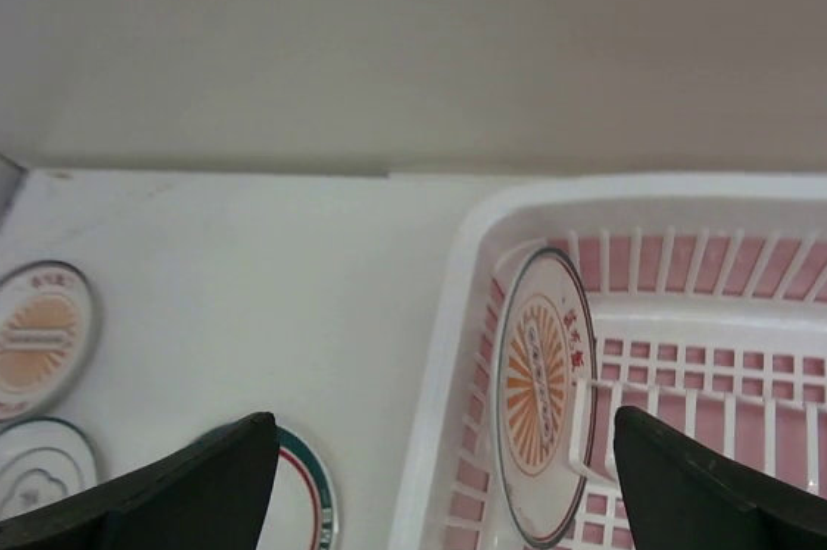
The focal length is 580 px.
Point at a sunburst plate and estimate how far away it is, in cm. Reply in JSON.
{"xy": [537, 396], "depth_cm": 35.6}
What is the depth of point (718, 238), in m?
0.36
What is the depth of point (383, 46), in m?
0.43
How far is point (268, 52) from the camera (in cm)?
45.7
